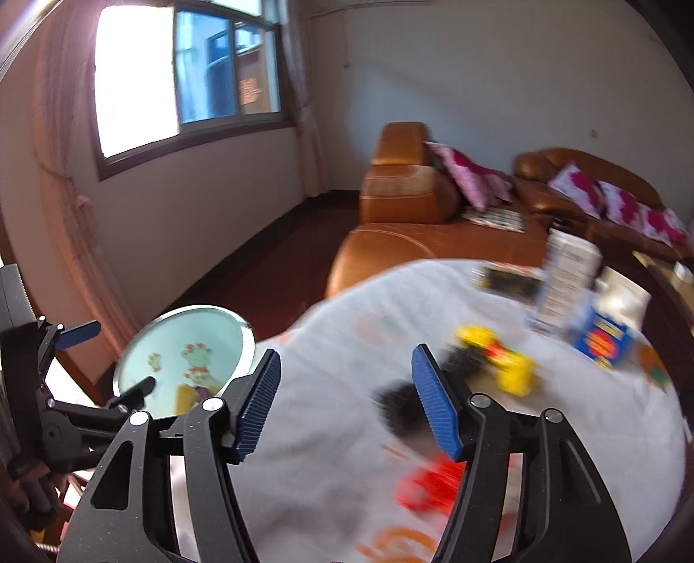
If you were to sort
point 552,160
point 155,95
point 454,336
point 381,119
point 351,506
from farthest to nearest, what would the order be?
point 381,119 > point 552,160 > point 155,95 > point 454,336 > point 351,506

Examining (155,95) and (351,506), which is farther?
(155,95)

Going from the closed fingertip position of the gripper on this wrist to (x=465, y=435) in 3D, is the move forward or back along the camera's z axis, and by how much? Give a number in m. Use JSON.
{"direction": "back", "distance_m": 0.066}

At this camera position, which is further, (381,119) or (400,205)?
(381,119)

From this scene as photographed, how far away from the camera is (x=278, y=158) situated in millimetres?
2010

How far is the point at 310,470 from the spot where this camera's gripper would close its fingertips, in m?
0.125

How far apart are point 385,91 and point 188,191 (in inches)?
77.58

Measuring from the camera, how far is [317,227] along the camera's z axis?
229.2cm

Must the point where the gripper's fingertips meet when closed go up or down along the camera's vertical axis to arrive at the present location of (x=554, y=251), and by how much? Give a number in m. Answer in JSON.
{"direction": "up", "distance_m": 0.075}

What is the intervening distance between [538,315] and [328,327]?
27.3 centimetres

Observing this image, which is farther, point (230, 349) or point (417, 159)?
point (417, 159)

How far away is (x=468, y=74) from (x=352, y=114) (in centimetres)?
122.5

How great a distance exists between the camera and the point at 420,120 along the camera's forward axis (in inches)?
82.42

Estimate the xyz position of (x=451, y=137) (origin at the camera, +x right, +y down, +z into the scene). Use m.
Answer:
(1.018, -1.381, 2.095)

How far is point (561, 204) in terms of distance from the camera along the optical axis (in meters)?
1.298

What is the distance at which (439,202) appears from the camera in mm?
1139

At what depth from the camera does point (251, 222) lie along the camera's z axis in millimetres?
1843

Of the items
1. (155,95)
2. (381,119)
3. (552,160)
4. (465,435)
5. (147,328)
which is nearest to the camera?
(465,435)

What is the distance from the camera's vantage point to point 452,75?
174.3 centimetres

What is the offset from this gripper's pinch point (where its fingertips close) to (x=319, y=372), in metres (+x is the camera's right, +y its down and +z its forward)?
(-0.025, 0.053, 0.133)

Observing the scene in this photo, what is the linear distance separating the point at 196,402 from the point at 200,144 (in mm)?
1448

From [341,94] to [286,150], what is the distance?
831mm

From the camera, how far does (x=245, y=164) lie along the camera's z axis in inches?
64.77

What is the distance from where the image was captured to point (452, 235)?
1.029 m

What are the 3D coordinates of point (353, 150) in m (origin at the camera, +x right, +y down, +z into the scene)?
(0.103, -1.336, 2.426)

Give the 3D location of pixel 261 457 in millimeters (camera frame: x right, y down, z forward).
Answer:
(-67, 141, 177)

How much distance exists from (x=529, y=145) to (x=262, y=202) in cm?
250.5
